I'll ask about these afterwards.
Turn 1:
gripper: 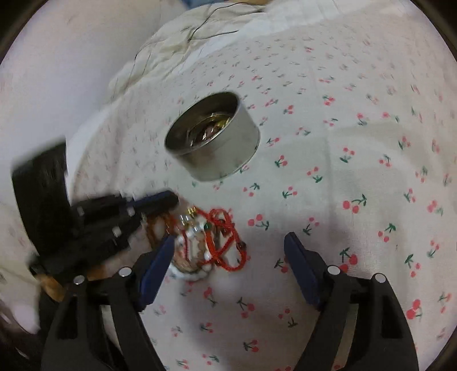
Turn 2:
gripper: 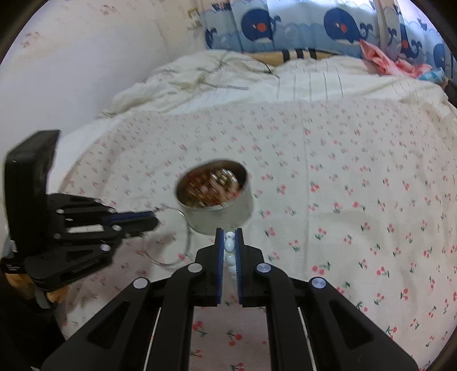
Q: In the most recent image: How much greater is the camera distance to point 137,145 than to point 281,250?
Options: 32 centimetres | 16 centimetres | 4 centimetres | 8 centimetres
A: 32 centimetres
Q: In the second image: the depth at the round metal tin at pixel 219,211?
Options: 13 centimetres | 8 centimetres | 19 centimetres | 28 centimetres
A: 19 centimetres
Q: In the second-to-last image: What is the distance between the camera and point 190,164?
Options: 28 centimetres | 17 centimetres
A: 17 centimetres
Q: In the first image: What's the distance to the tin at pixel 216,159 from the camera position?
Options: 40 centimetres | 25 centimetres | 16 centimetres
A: 16 centimetres
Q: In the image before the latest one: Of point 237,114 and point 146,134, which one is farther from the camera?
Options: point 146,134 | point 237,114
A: point 146,134
